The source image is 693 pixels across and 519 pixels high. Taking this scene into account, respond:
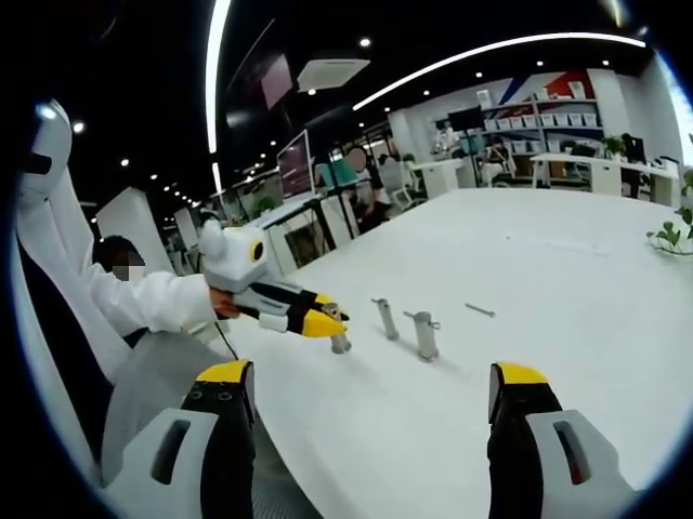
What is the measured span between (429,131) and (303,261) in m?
4.861

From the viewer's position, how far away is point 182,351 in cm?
24.3

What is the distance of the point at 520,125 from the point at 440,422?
556.6cm

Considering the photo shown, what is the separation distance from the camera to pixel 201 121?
2570mm

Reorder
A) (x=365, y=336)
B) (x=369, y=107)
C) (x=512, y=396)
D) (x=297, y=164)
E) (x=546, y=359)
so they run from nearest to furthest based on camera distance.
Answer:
(x=512, y=396) → (x=546, y=359) → (x=365, y=336) → (x=297, y=164) → (x=369, y=107)

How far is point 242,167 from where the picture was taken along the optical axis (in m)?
4.268

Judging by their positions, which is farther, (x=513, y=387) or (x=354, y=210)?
(x=354, y=210)

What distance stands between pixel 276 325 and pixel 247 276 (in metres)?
0.064

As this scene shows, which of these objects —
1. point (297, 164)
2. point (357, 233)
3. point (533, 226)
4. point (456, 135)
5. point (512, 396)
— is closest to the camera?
point (512, 396)

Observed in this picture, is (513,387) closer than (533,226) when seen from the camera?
Yes

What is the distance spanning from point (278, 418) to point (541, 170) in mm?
5364

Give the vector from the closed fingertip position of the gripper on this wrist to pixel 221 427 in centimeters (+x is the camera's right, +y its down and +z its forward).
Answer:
(-6.9, 1.4, -5.3)

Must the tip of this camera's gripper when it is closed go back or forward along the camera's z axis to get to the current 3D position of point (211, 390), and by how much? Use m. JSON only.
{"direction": "back", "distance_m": 0.028}

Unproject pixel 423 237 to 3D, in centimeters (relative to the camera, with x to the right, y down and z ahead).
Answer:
(17.5, -7.8, 62.2)

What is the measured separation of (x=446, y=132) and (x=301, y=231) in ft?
12.924

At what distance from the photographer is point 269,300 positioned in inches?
9.56

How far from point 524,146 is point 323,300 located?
17.932 ft

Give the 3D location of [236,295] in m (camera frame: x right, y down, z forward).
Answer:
(-0.136, 0.033, 0.225)

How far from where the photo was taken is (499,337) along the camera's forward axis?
241 millimetres

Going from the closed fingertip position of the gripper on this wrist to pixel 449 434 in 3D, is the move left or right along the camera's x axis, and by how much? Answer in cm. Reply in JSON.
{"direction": "right", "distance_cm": 7.8}

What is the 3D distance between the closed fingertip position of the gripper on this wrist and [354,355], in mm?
187

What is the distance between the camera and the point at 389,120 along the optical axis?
16.736 feet

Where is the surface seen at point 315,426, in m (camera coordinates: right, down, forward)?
(-0.050, 0.179, 0.207)

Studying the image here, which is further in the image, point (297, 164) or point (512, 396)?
point (297, 164)

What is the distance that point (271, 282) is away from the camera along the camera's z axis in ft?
0.924

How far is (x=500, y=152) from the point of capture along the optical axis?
3.670m

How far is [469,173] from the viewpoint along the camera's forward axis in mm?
3496
